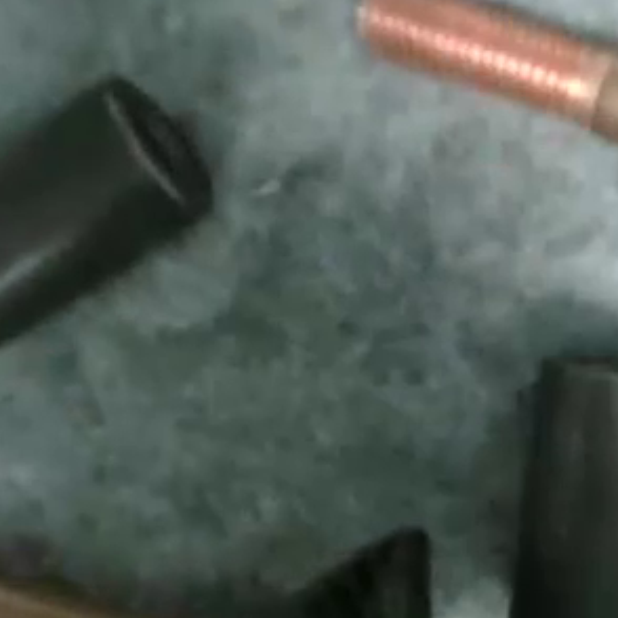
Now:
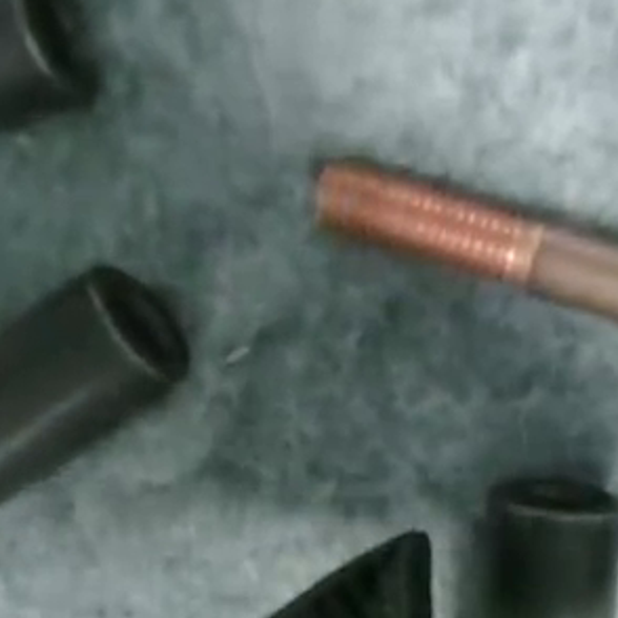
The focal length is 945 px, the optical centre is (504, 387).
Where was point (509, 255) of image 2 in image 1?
[573, 85]
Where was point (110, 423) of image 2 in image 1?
[121, 252]
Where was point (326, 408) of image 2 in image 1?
[361, 257]
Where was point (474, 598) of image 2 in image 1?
[515, 475]
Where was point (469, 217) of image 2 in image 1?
[530, 41]
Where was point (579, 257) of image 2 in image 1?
out of view
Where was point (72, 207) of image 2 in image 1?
[86, 17]
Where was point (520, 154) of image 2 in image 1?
out of view
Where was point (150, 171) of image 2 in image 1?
out of view
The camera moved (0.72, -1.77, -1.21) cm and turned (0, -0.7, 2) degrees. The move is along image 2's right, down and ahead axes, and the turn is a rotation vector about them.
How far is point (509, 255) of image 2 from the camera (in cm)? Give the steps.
Match in image 1: (573, 85)
Lens distortion: small
Without the rotation = (573, 85) rotated by (0, 0.7, -2) degrees = (574, 82)
Disparity in y = 82 - 255 = -173 px
Pixels from centre = 82 - 387 = -305 px
Depth = (focal length · move down - pixels from centre · move ahead) / disparity = (945 · (-1.77) - (-305) · (-1.21)) / (-173) = (-1672.65 - 369.05) / (-173) = -2041.7 / (-173) = 11.8 cm
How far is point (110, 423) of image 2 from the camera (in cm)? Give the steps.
Match in image 1: (121, 252)
Lens distortion: small
Without the rotation = (121, 252) rotated by (0, 0.7, -2) degrees = (130, 266)
Disparity in y = 266 - 423 = -157 px
Pixels from centre = 266 - 387 = -121 px
Depth = (focal length · move down - pixels from centre · move ahead) / disparity = (945 · (-1.77) - (-121) · (-1.21)) / (-157) = (-1672.65 - 146.41) / (-157) = -1819.06 / (-157) = 11.6 cm
